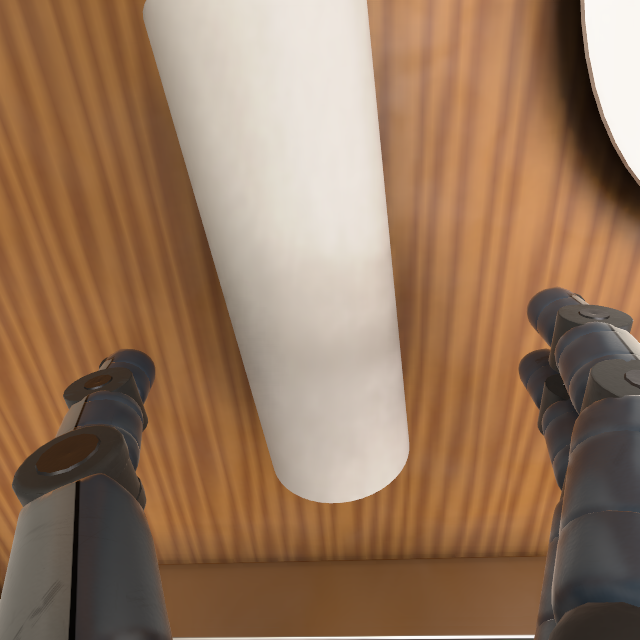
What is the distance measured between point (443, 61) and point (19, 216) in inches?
8.33

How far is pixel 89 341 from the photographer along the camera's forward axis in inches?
8.02

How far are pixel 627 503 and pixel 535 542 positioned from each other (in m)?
0.278

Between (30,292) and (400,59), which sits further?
(30,292)

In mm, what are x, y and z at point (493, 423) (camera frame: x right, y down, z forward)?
(106, 63, 216)

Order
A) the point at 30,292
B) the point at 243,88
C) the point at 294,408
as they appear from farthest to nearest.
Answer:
the point at 30,292, the point at 294,408, the point at 243,88

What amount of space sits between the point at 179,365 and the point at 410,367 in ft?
0.442

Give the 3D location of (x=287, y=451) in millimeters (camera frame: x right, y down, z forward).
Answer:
(-14, 55, 147)

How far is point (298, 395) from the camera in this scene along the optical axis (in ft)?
0.429

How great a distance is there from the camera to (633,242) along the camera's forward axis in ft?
0.563

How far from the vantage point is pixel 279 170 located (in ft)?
0.330

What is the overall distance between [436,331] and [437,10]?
0.461 feet

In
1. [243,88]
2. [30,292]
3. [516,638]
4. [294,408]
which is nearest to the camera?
[243,88]

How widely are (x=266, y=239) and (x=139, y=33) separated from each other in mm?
117

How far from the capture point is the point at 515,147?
157 millimetres

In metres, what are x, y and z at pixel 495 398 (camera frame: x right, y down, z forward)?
(0.104, 0.046, 0.209)

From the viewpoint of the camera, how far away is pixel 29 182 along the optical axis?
17.1cm

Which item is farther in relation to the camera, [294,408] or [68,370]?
[68,370]

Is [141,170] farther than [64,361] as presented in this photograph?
No

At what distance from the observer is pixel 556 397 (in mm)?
101

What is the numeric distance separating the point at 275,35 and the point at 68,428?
111 millimetres

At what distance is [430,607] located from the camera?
0.235m

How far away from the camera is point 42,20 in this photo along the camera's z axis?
0.146 meters
